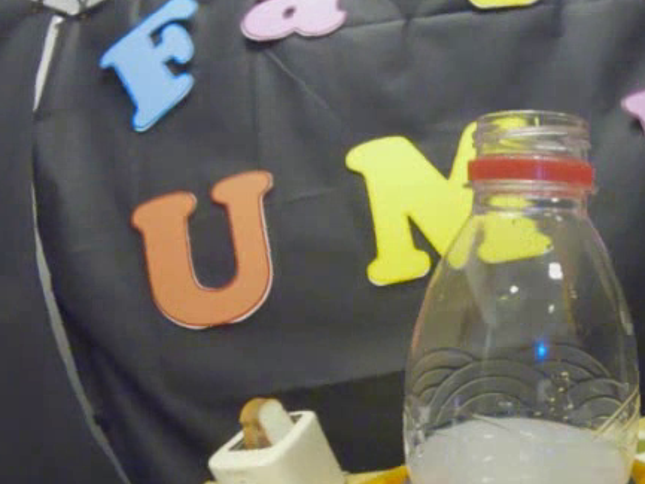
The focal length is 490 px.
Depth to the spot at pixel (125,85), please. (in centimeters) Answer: 104
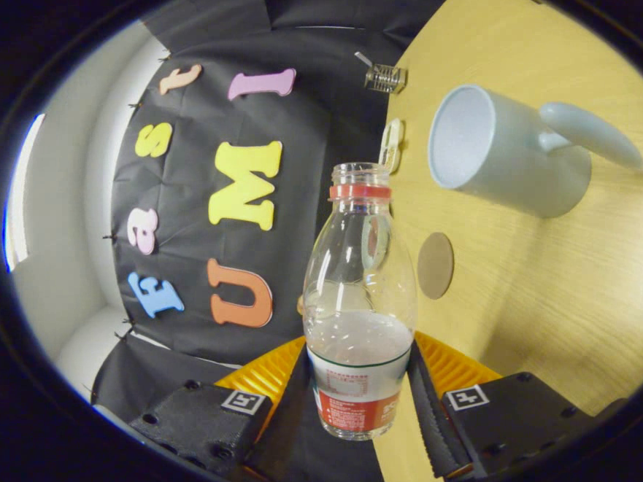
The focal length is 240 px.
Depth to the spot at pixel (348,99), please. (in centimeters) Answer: 70
